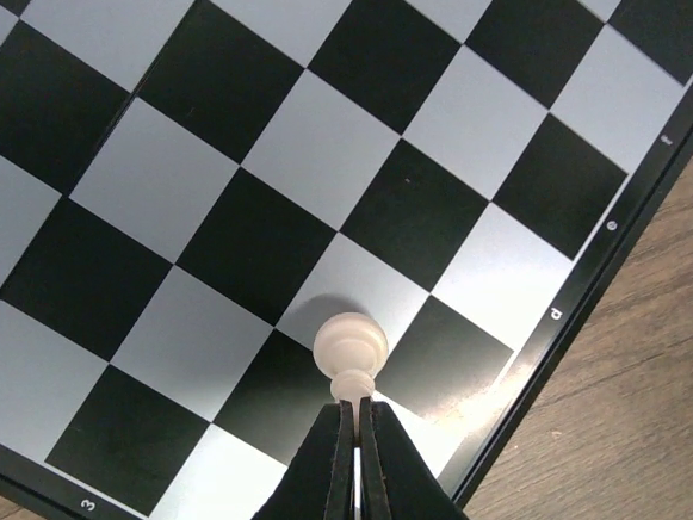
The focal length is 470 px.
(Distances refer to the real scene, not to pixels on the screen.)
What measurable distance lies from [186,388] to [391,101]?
9.6 centimetres

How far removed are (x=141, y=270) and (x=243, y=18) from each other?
0.072 meters

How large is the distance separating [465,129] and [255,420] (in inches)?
3.96

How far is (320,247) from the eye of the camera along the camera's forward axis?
0.129 meters

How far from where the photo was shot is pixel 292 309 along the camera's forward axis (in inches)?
5.08

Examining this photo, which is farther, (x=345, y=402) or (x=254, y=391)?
(x=254, y=391)

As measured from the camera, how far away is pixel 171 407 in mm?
127

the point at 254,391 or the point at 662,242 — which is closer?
the point at 254,391

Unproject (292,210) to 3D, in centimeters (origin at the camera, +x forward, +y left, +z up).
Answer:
(12.7, 1.5, 1.3)

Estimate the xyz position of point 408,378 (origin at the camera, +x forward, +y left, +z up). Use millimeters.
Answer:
(134, -18, -34)

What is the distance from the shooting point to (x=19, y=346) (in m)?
0.122

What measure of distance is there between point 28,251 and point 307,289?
73mm

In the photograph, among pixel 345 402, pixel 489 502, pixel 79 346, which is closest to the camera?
pixel 345 402

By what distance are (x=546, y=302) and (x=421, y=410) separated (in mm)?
49

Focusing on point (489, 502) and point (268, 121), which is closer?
point (268, 121)

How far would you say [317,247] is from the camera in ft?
0.422

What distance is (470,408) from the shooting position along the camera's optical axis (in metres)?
0.137

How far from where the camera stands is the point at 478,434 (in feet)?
0.452

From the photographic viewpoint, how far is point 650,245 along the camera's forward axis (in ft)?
0.520

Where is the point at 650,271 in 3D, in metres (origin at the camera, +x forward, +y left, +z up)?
(0.159, -0.106, -0.004)

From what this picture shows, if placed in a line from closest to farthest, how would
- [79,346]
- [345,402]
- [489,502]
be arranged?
[345,402], [79,346], [489,502]

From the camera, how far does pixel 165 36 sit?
12.1cm

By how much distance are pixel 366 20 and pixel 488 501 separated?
157 mm
